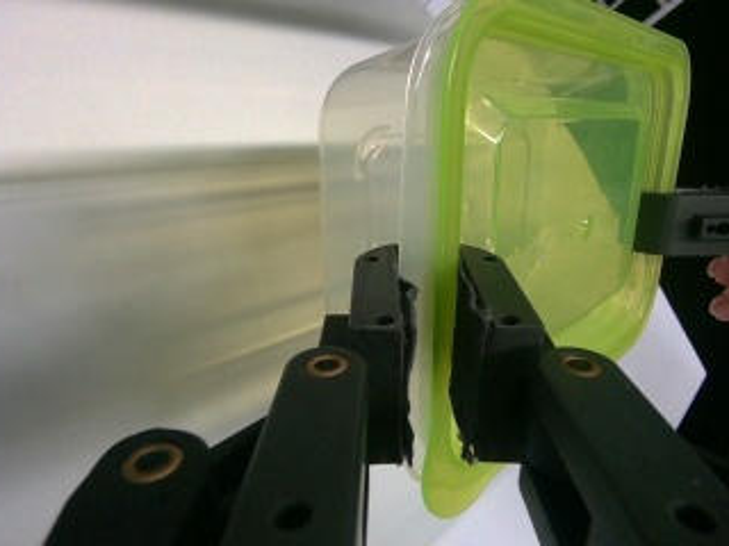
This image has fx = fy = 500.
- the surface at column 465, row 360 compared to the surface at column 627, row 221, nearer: surface at column 465, row 360
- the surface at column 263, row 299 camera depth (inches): 8.1
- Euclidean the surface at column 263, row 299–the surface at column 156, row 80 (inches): 3.9
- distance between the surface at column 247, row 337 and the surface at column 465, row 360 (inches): 4.9
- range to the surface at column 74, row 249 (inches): 6.7
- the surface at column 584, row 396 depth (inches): 2.5
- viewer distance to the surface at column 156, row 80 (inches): 7.9
